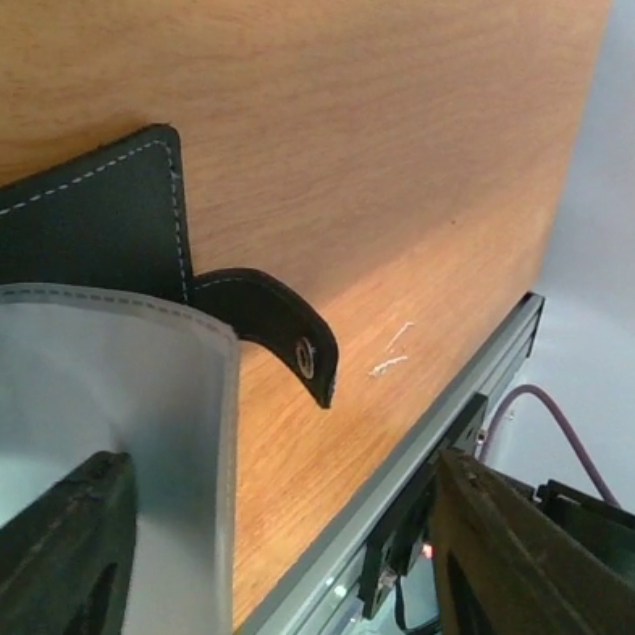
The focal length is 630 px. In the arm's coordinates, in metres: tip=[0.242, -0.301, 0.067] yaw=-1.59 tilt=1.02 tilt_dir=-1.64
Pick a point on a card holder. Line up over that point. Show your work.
Card holder: pixel (75, 228)
Spot straight below the gripper: (198, 445)
Gap right in the image ≈ 0.009 m (measured parallel to the ground, though from here the point appears left of the landing spot)
Gap up in the image ≈ 0.027 m
Image right, in the arm's axes = (cos(yaw), sin(yaw)) = (cos(-1.59), sin(-1.59)) = (-0.019, -1.000)
Image up, in the arm's axes = (-sin(yaw), cos(yaw)) = (1.000, -0.019)
Move = gap right * image right + gap up * image up = 0.009 * (-0.019, -1.000) + 0.027 * (1.000, -0.019) = (0.027, -0.010) m
Target = tip + move = (0.242, -0.301) + (0.027, -0.010) = (0.269, -0.311) m
Length of the move = sqrt(0.027^2 + (-0.010)^2) = 0.029 m
Lined up already (within 0.02 m)? 0.029 >= 0.02, so no
